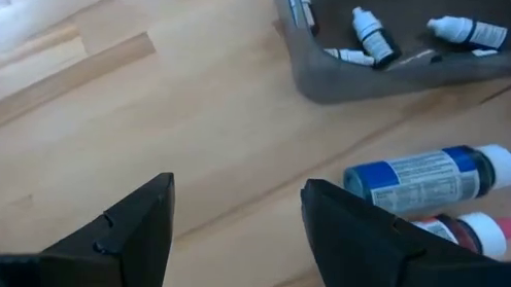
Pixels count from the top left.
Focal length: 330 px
If I flick the small white-capped bottle seen at (462, 30) sideways toward whichever left-or-right border of the image is closest, does it go left or right? -> Right
If this image were projected onto a see-through screen, is the small white-capped bottle seen at (462, 30) on the left or right for viewers on the projector's side? -> Right
